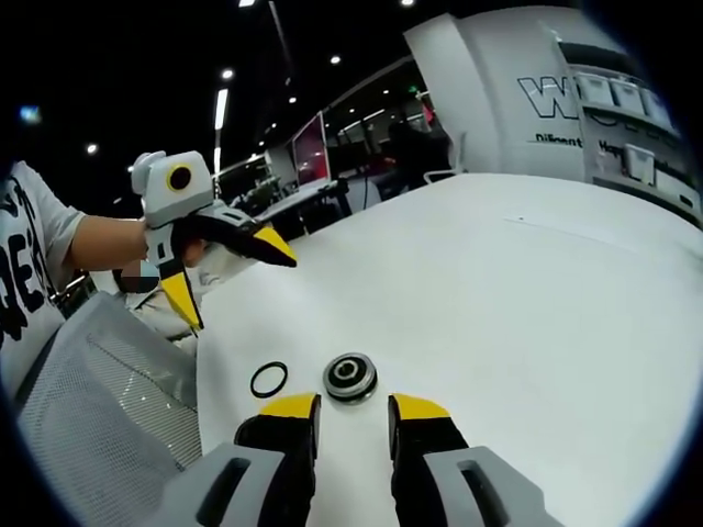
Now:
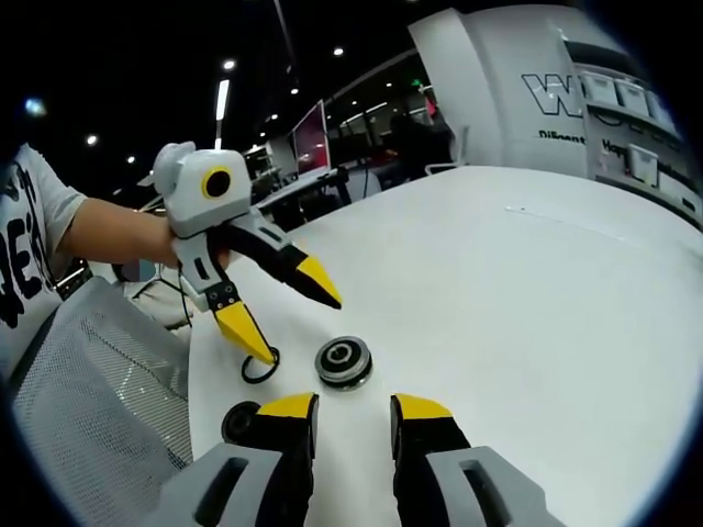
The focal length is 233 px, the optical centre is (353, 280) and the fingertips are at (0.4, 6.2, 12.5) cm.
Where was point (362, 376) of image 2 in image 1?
[368, 390]
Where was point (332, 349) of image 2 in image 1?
[339, 365]
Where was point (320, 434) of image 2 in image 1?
[323, 438]
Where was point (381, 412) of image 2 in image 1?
[385, 423]
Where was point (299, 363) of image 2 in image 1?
[306, 378]
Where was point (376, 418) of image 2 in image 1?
[379, 428]
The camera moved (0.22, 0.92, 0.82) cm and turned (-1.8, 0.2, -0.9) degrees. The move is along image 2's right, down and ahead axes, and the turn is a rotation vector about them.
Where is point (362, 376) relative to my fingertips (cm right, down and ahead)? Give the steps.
Match in image 1: (368, 390)
Lens distortion: small
Corrected for the turn = (368, 390) rotated by (1.8, -0.2, 0.9) degrees = (365, 381)
Parallax in y = 381 − 376 = 5 px, too small to triangulate
Depth ≈ 15.5 cm
Right of the camera ≈ 0.6 cm
Down from the camera ≈ 6.8 cm
Offset = (right, down, depth) − fingertips = (0.6, 6.8, 15.5) − (0.4, 6.2, 12.5) = (0.2, 0.6, 3.0) cm
Between the fingers? no
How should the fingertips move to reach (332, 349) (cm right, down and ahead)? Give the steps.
Match in image 1: (339, 365)
Lens distortion: small
Corrected for the turn = (339, 365) rotated by (1.8, -0.2, 0.9) degrees = (337, 357)
Parallax in y = 357 − 349 = 8 px, too small to triangulate
Depth ≈ 17.1 cm
Right of the camera = (x − centre x) × depth / focal length = (332 − 353) × 17.1 / 233 = -1.5 cm
Down from the camera = (y − centre y) × depth / focal length = (349 − 280) × 17.1 / 233 = 5.1 cm
Offset = (right, down, depth) − fingertips = (-1.5, 5.1, 17.1) − (0.4, 6.2, 12.5) = (-1.9, -1.1, 4.6) cm
Between the fingers? no
